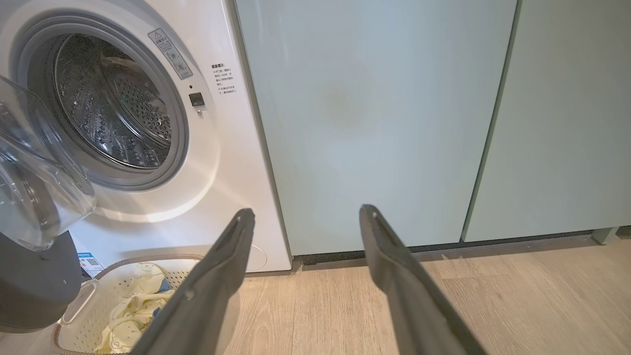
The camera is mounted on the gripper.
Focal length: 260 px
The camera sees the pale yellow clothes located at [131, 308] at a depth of 521 mm.
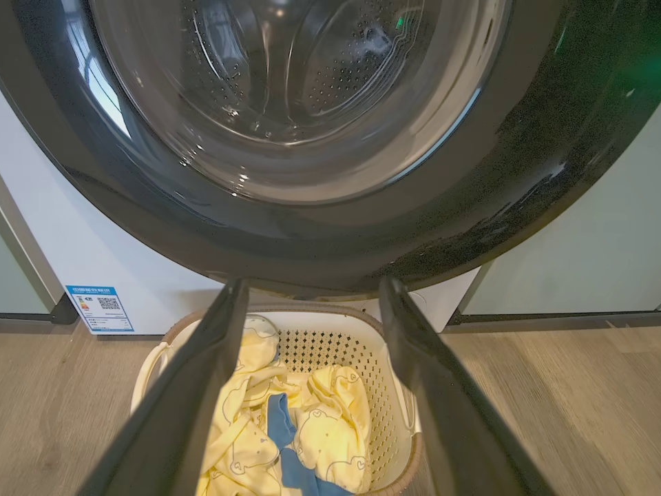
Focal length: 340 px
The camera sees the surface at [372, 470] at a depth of 382 mm.
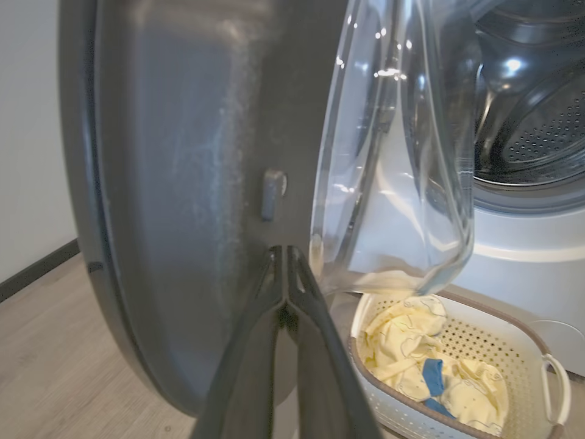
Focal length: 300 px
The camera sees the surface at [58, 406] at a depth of 525 mm.
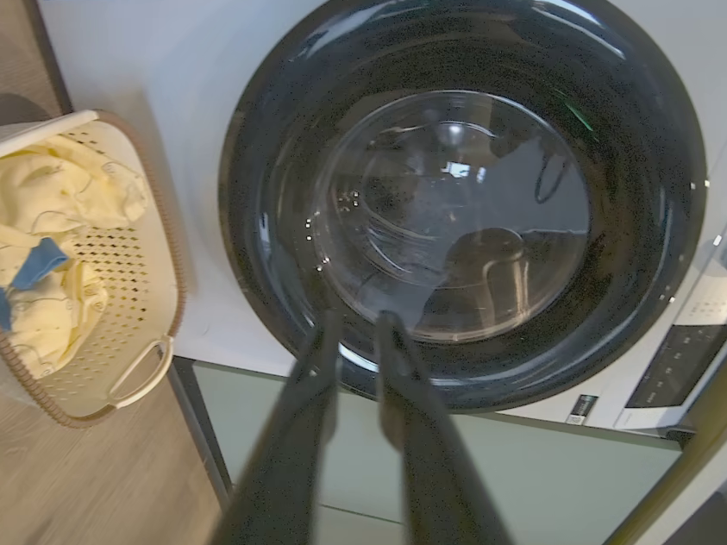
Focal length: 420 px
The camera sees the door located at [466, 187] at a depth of 455 mm.
